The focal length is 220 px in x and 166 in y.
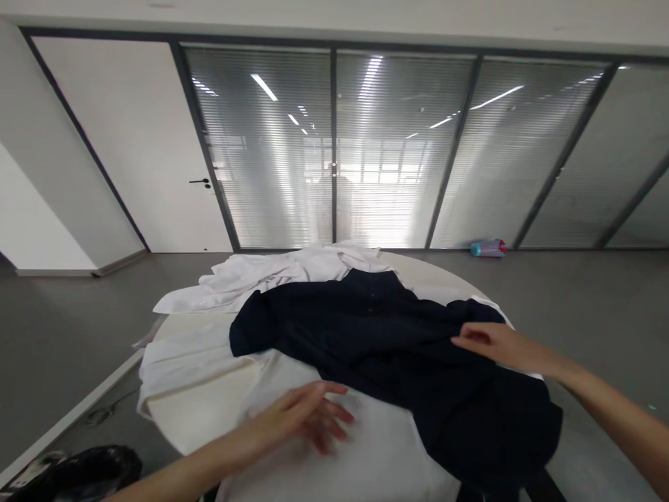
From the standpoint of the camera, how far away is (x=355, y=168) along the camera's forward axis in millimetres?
5540

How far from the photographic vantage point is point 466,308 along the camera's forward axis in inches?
19.47

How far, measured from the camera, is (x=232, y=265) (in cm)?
69.0

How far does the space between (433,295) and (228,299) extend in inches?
20.68

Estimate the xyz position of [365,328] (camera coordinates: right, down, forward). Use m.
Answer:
(0.060, 0.197, 0.422)

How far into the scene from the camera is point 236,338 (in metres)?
0.439

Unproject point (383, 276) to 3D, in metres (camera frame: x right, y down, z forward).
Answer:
(0.142, 0.097, 0.622)

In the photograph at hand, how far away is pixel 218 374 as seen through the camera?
37.8cm

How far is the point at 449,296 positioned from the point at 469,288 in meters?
0.096

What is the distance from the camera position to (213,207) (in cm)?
221.2

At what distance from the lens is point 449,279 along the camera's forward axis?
65.8 centimetres

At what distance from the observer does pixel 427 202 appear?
227.9 centimetres

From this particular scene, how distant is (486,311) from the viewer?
481mm

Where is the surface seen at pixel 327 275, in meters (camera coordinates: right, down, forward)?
(-0.019, 0.090, 0.616)
